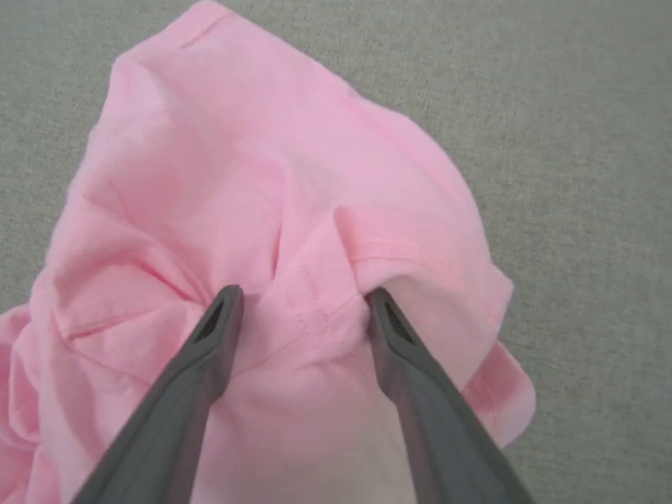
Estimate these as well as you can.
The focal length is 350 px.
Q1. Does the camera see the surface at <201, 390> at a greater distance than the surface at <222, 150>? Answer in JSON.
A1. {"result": false}

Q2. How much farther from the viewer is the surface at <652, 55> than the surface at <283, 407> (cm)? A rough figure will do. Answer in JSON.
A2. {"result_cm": 11}

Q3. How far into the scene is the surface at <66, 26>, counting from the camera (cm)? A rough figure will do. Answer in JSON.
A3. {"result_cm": 19}

